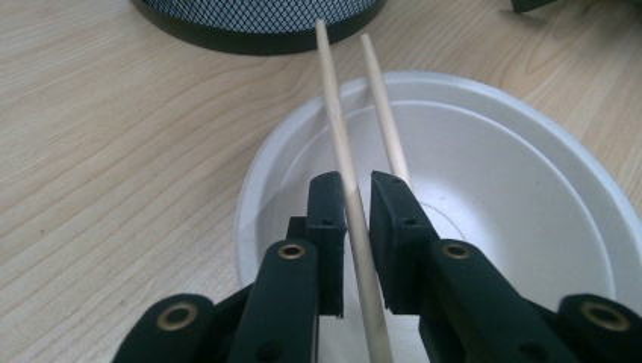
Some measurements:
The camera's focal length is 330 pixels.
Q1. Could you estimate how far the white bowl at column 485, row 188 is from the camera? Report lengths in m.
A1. 0.149 meters from the camera.

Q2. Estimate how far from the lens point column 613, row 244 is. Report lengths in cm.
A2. Roughly 11.5 centimeters from the viewpoint.

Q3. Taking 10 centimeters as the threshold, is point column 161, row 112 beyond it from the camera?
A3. Yes.

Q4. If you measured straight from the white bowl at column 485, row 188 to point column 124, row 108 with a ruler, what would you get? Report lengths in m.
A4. They're about 0.181 meters apart.

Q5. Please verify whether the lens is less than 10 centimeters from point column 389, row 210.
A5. Yes.

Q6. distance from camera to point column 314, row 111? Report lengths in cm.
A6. Its depth is about 11.8 centimeters.

